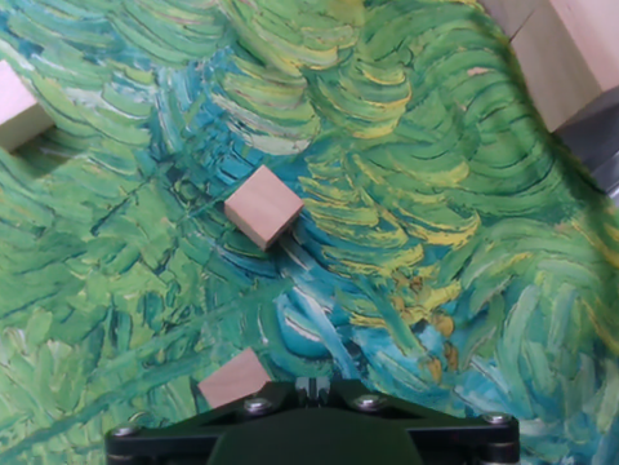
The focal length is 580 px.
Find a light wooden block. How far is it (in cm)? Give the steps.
Pixel: (240, 376)
Edge pixels: (207, 400), (261, 364)
Span in the image = √((261 - 207)² + (400 - 364)²) = 65 px
Real span ≈ 3.0 cm
Distance from the camera = focal length × real span / span in the image = 580 × 3.0 / 65 = 26.8 cm
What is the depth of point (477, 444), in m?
0.122
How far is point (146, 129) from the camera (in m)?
0.328
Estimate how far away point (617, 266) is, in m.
0.346
